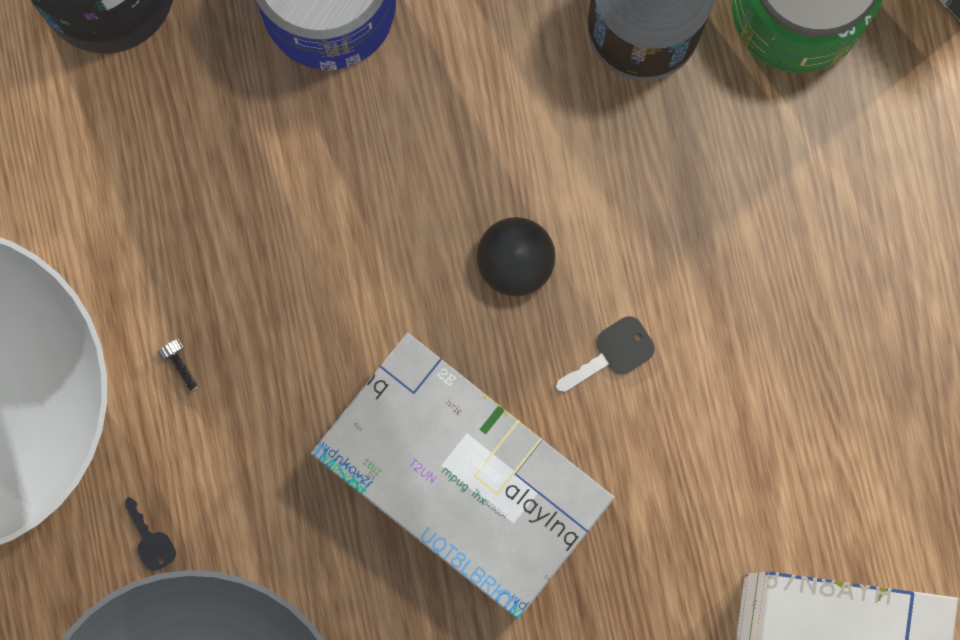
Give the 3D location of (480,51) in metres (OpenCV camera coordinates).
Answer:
(0.000, -0.147, 1.827)

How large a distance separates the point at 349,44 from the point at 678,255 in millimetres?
218

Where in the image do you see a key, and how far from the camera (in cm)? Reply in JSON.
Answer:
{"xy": [615, 352], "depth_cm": 181.0}

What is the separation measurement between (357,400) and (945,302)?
0.331 m

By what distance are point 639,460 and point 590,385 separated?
0.160 feet

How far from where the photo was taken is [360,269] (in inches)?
71.55

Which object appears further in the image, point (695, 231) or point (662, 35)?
point (695, 231)

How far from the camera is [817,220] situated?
1820mm

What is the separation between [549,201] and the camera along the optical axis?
182.0 cm

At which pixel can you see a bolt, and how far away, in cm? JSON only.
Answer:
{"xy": [178, 363], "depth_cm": 180.3}

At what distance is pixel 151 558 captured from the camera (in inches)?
70.89

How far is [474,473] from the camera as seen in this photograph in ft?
5.700

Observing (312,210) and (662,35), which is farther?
(312,210)

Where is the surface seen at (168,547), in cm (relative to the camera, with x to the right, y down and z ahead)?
(-16.8, 12.3, 180.1)

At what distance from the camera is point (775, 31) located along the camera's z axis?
1.728m

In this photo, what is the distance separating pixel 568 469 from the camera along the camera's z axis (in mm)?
1738

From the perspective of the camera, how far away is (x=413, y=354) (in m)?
1.743

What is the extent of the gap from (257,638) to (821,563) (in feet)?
1.008
